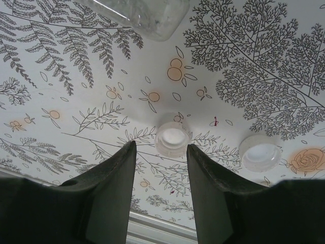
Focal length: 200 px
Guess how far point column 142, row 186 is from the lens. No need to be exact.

Around 21 cm.

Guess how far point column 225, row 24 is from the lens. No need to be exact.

Around 13 cm.

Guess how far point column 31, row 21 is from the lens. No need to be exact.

Around 14 cm.

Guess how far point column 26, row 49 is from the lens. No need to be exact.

Around 15 cm.

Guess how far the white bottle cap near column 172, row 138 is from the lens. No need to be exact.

Around 17 cm.

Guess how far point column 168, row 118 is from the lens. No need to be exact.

Around 17 cm.

